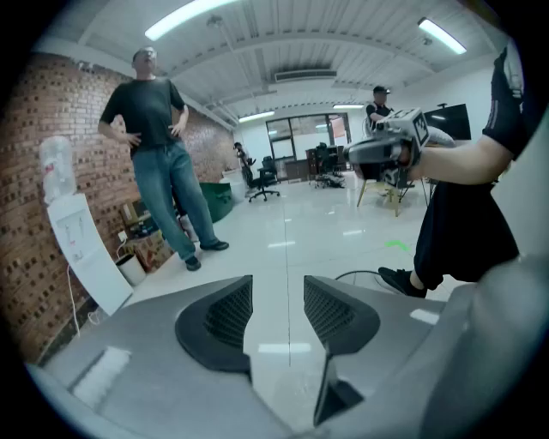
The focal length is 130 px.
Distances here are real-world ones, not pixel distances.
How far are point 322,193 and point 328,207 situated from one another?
852mm

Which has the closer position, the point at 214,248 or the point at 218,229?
the point at 214,248

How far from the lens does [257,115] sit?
12.442ft

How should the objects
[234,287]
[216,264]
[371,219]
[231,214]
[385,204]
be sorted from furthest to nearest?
[231,214], [385,204], [371,219], [216,264], [234,287]

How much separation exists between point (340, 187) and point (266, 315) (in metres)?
2.718

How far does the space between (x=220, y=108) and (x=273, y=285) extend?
4.505m

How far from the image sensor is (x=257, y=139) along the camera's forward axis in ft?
14.102

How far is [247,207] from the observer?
2.321m

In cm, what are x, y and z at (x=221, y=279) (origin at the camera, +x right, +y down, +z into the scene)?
(-36.1, 41.7, 76.9)

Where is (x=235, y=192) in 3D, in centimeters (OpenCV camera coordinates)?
(-91.2, -52.8, 278.2)

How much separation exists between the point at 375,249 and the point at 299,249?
54.1cm

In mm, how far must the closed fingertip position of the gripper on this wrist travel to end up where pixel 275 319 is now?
553

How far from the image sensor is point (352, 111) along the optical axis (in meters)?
3.566

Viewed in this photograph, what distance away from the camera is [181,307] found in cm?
4.2

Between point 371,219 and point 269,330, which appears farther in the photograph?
point 371,219

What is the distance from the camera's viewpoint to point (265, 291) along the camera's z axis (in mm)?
641

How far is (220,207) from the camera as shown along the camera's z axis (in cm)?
194.5

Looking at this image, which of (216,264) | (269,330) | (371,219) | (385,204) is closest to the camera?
(269,330)

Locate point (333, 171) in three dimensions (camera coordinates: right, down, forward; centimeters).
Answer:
(168.2, -131.5, 355.4)

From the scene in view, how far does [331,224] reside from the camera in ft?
3.988

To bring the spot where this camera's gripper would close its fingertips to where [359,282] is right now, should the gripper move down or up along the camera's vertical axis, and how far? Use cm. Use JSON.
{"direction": "down", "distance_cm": 29.6}

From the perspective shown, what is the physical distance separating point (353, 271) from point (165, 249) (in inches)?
63.66

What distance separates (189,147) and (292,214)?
2.406m

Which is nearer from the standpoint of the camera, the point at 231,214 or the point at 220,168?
the point at 231,214

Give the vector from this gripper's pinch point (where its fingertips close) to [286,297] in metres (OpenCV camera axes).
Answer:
(0.045, 0.356, 0.479)

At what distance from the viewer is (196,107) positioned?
7.472ft

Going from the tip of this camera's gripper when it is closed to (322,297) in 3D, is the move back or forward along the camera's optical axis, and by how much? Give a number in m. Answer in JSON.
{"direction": "back", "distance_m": 0.038}
